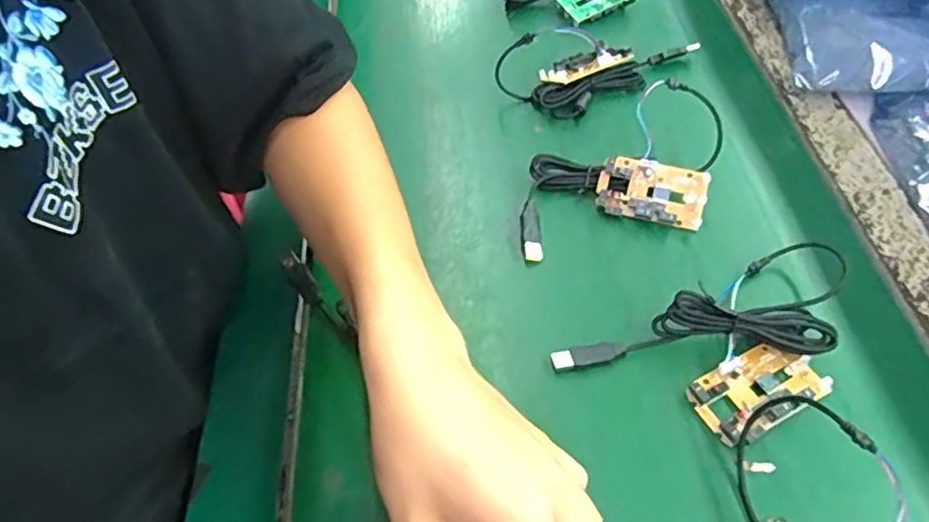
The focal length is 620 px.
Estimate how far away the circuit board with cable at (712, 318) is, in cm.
38.6
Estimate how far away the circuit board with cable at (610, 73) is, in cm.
57.5
